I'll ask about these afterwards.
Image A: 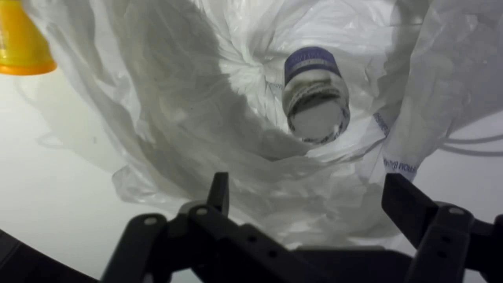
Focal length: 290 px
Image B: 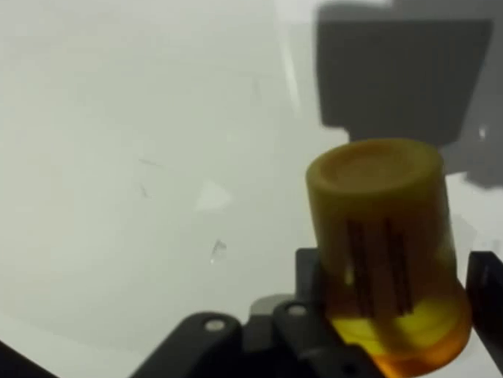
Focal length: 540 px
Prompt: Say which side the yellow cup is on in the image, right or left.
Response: right

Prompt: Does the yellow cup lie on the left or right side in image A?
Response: left

